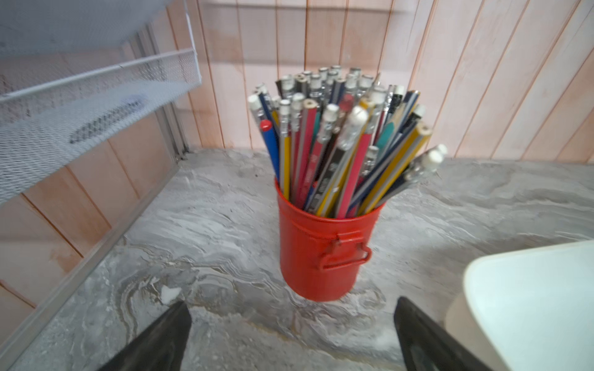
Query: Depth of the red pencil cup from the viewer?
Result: 16.1 cm
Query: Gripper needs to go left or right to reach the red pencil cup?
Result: right
